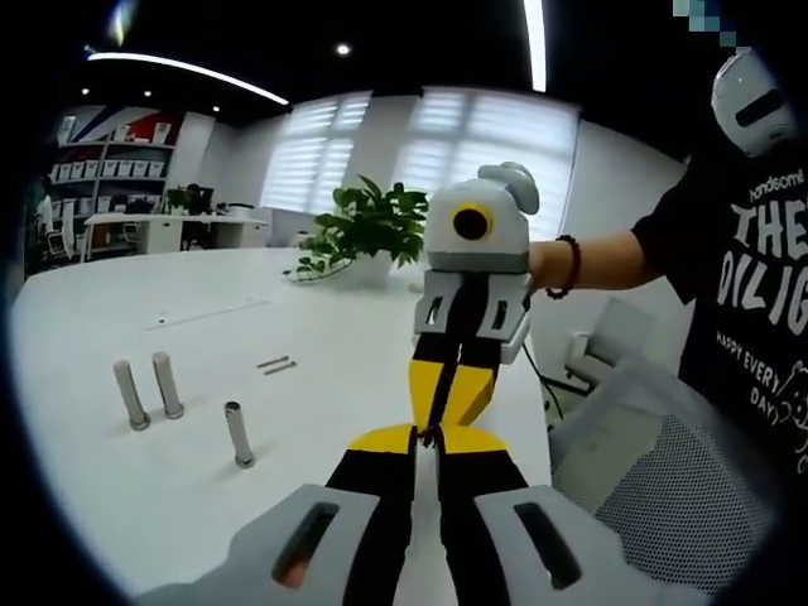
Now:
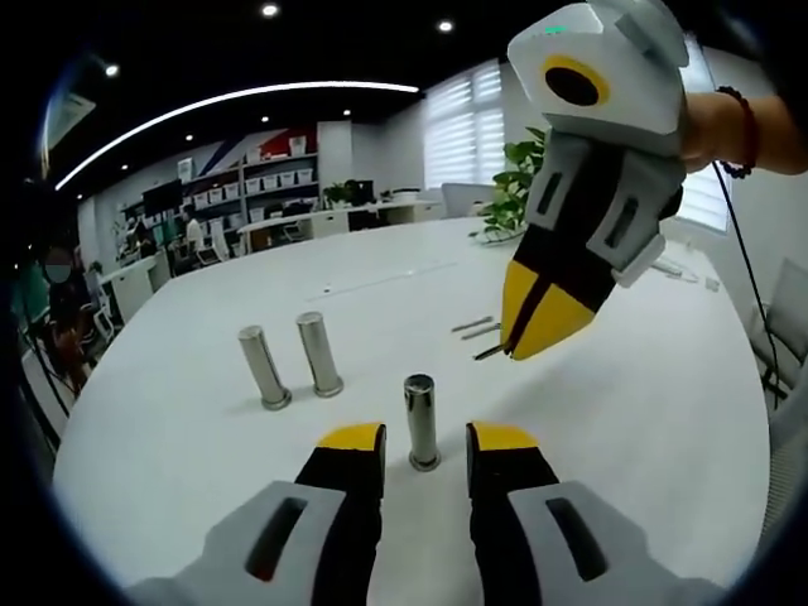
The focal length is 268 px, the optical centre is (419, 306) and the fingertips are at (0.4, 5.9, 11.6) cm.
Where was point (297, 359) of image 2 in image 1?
[151, 387]
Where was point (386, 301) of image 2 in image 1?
[209, 336]
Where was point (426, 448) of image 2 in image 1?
[244, 452]
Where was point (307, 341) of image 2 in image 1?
[159, 375]
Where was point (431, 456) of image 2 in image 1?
[248, 457]
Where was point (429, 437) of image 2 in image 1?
[245, 444]
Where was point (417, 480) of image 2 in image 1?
[243, 473]
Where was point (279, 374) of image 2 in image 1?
[140, 399]
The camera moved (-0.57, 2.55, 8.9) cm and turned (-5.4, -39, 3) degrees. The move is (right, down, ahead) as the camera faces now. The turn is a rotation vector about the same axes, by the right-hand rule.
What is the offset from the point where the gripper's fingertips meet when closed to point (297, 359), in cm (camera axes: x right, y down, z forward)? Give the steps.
In image 1: (151, 387)
Lens distortion: too large to triangulate
Depth by eye ≈ 24.0 cm
Right of the camera ≈ -12.0 cm
Down from the camera ≈ 5.2 cm
Offset = (right, down, depth) − fingertips = (-12.0, 5.2, 24.0) − (0.4, 5.9, 11.6) = (-12.4, -0.7, 12.4) cm
Between the fingers? no
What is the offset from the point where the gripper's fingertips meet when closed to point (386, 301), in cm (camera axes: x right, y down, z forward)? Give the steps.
In image 1: (209, 336)
Lens distortion: too large to triangulate
Depth by eye ≈ 36.0 cm
Right of the camera = (x − centre x) × depth / focal length = (386 − 419) × 36.0 / 268 = -4.4 cm
Down from the camera = (y − centre y) × depth / focal length = (301 − 306) × 36.0 / 268 = -0.7 cm
Offset = (right, down, depth) − fingertips = (-4.4, -0.7, 36.0) − (0.4, 5.9, 11.6) = (-4.8, -6.6, 24.4) cm
Between the fingers? no
